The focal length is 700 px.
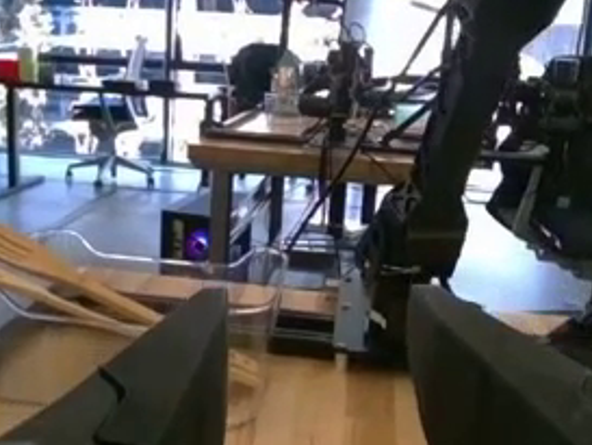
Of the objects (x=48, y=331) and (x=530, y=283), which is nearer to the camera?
(x=48, y=331)

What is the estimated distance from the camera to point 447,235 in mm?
641

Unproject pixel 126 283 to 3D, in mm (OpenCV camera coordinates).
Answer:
(-199, 71, 819)

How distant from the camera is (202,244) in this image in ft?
8.373

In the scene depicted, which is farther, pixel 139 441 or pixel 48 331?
pixel 48 331

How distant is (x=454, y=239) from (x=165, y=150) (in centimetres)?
398.2

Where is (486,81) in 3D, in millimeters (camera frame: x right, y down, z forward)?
(148, -110, 551)

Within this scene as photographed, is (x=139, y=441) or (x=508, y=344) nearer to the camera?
(x=139, y=441)

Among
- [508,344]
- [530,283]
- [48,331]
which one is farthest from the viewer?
[530,283]

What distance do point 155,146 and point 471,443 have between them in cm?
452.7

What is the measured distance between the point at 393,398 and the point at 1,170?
4.423 m

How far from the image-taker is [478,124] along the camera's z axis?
0.577 meters

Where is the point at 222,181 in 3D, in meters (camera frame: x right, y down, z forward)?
(-0.216, -0.120, 2.030)

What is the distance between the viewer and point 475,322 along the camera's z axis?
0.300 feet

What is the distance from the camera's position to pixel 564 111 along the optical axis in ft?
7.314

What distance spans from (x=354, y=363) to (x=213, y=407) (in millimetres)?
622

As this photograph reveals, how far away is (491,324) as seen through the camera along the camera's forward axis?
91 mm

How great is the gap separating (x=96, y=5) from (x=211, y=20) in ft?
2.506

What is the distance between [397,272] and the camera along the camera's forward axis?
673mm

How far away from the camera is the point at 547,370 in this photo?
0.077 meters

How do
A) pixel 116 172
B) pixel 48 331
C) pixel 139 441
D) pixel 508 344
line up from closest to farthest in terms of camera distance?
pixel 139 441 < pixel 508 344 < pixel 48 331 < pixel 116 172

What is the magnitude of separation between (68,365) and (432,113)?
370mm

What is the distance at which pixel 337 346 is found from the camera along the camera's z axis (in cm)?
69.4
